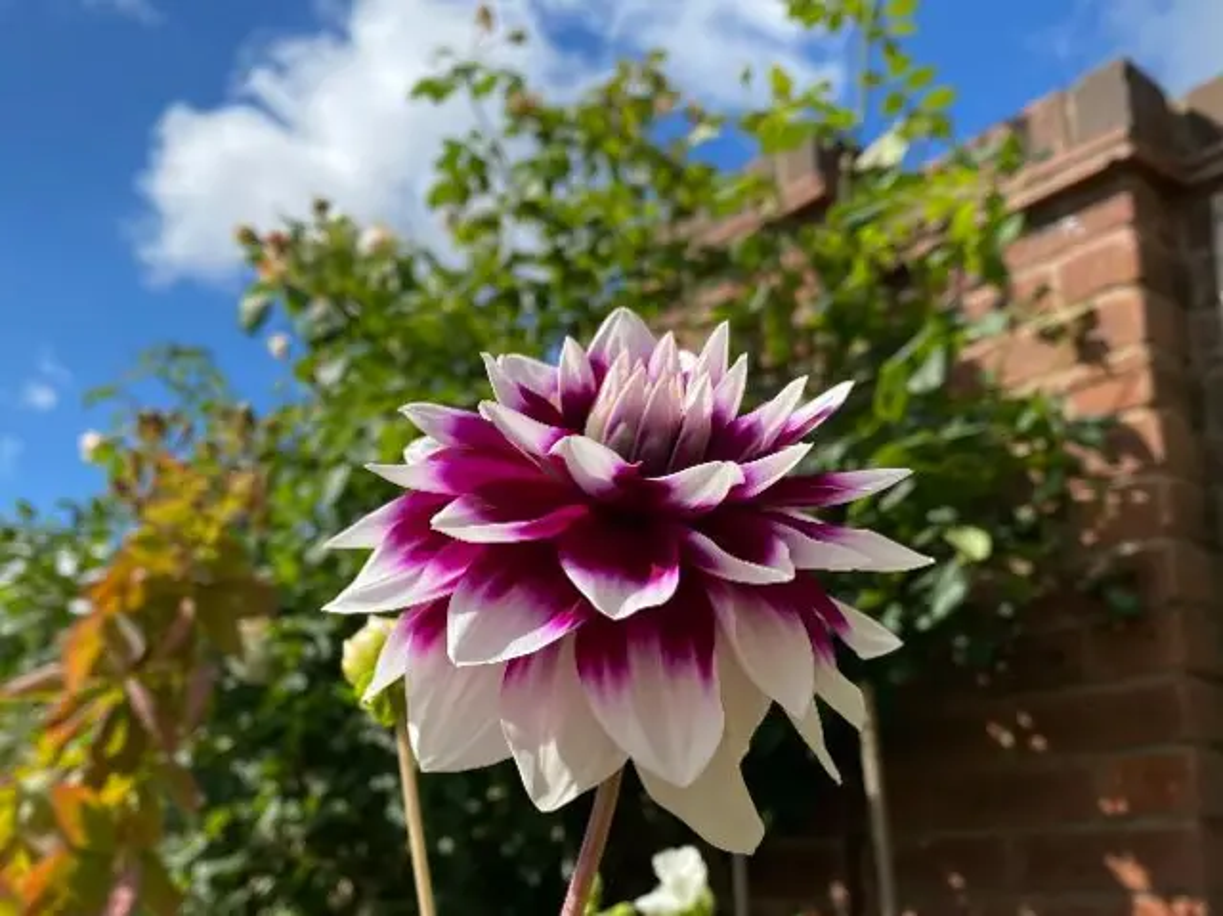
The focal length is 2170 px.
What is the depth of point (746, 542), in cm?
53.2
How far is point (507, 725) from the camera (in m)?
0.506
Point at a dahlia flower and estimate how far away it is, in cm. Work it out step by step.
Position in the image: (620, 574)
Edge pixels: (333, 545), (923, 563)
Span in the image = √((923 − 333)² + (563 − 545)²) = 590 px
Real span ≈ 14.3 cm
Distance = focal length × real span / span in the image = 2170 × 14.3 / 590 = 52.6 cm
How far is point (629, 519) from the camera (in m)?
0.543
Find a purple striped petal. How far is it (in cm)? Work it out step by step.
Position in the image: (658, 685)
Edge pixels: (641, 614), (681, 786)
Span in the image = √((681 − 641)² + (786 − 614)²) = 177 px
Real span ≈ 4.1 cm
Distance = focal length × real span / span in the image = 2170 × 4.1 / 177 = 50.3 cm
